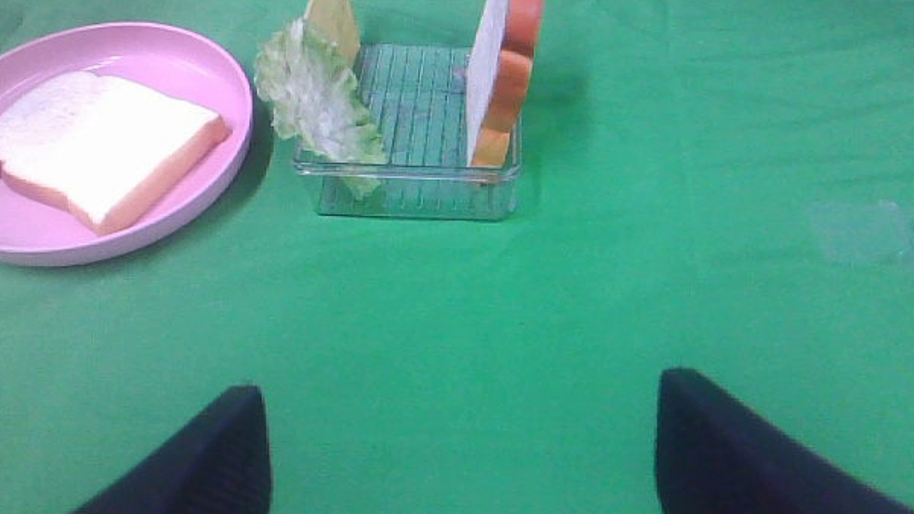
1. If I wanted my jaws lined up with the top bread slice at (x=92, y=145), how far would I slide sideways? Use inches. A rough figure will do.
left by 8 inches
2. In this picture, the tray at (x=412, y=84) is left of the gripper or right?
left
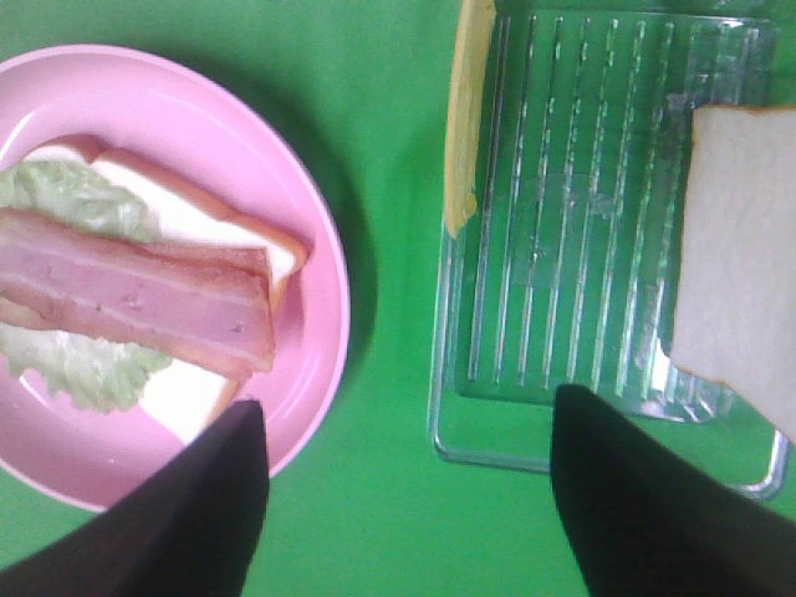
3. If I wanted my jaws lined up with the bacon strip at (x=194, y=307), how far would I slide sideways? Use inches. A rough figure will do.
left by 3 inches
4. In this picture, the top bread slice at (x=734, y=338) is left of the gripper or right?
right
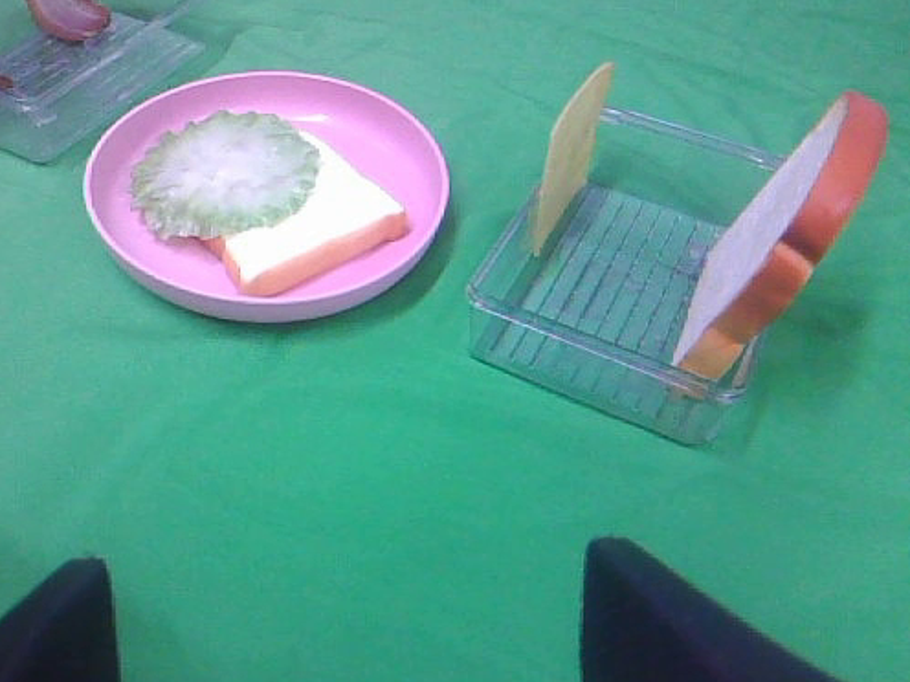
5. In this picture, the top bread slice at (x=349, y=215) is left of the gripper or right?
right
